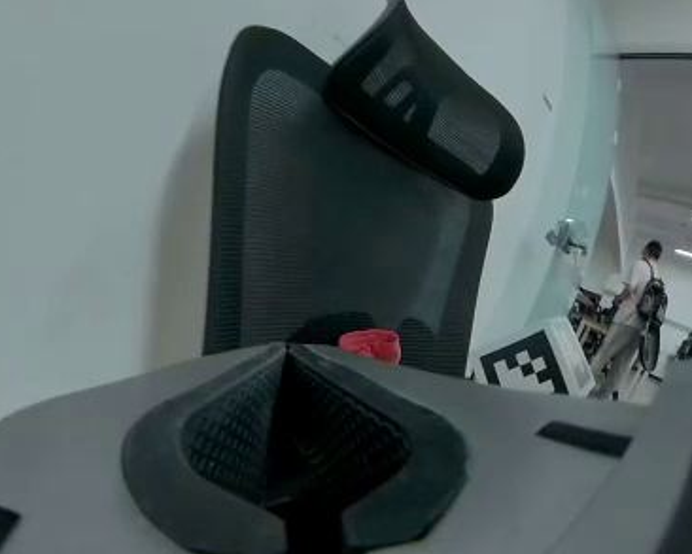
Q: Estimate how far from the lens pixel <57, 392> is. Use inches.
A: 10.4 inches.
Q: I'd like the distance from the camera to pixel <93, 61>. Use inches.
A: 6.9 inches.
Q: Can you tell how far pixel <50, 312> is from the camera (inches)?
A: 9.4 inches.
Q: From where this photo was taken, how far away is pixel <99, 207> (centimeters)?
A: 24.4 centimeters.
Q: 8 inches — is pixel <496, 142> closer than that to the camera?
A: No.
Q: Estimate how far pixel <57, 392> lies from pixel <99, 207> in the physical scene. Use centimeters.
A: 26.5 centimeters.
